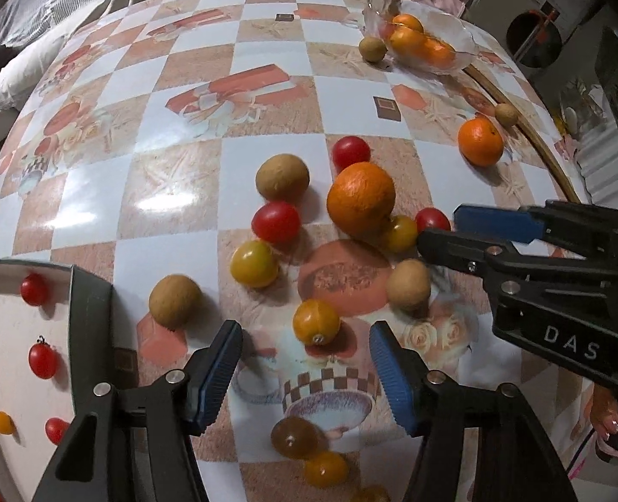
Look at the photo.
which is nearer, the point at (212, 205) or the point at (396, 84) point at (212, 205)
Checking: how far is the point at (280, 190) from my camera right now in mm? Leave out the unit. 127
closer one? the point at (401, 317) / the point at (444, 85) point at (401, 317)
